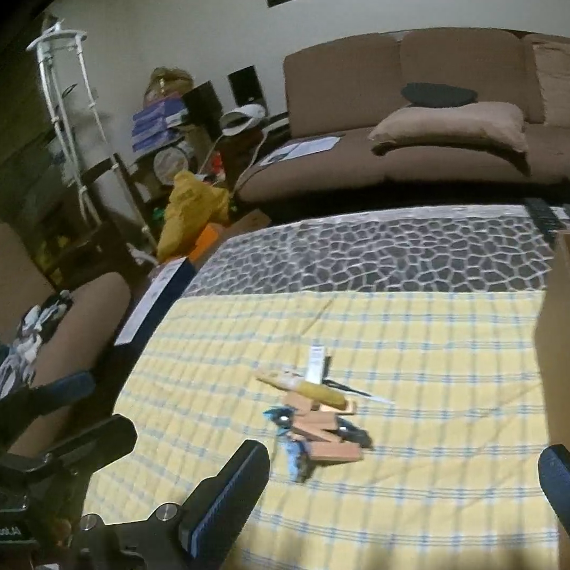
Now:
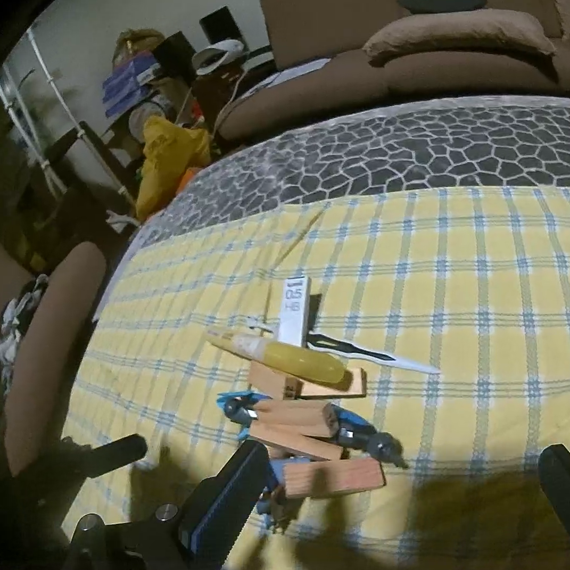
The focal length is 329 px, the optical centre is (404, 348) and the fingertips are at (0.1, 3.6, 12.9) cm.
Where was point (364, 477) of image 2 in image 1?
[351, 452]
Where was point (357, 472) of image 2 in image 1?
[348, 450]
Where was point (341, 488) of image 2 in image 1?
[339, 457]
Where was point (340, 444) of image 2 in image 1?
[339, 435]
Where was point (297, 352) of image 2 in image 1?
[320, 388]
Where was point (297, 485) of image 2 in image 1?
[316, 453]
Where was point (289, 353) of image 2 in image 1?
[315, 388]
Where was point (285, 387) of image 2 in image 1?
[311, 405]
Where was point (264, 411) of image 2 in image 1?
[301, 415]
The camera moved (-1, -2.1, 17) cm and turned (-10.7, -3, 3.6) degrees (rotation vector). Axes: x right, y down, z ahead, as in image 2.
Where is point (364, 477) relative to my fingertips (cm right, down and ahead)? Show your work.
Match in image 1: (351, 452)
Lens distortion: small
With the camera's turn undone = (351, 452) rotated by (10.7, 3, -3.6) degrees = (375, 389)
Disparity in y = 389 - 477 = -88 px
Pixels from centre = 389 - 348 = 41 px
Depth = (focal length × move down - pixels from centre × move ahead) / disparity = (329 × (-2.1) - 41 × 17) / (-88) = (-690.9 - 697) / (-88) = -1387.9 / (-88) = 15.8 cm
Right of the camera ≈ -2.0 cm
Down from the camera ≈ 6.6 cm
Offset = (right, down, depth) - fingertips = (-2.0, 6.6, 15.8) - (0.1, 3.6, 12.9) = (-2.1, 3.0, 2.9) cm
Between the fingers? no
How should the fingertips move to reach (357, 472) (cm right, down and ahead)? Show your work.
Match in image 1: (348, 450)
Lens distortion: small
With the camera's turn undone = (348, 450) rotated by (10.7, 3, -3.6) degrees = (372, 388)
Disparity in y = 388 - 472 = -84 px
Pixels from centre = 388 - 348 = 40 px
Depth = (focal length × move down - pixels from centre × move ahead) / disparity = (329 × (-2.1) - 40 × 17) / (-84) = (-690.9 - 680) / (-84) = -1370.9 / (-84) = 16.3 cm
Right of the camera ≈ -2.4 cm
Down from the camera ≈ 6.5 cm
Offset = (right, down, depth) - fingertips = (-2.4, 6.5, 16.3) - (0.1, 3.6, 12.9) = (-2.5, 2.9, 3.4) cm
Between the fingers? no
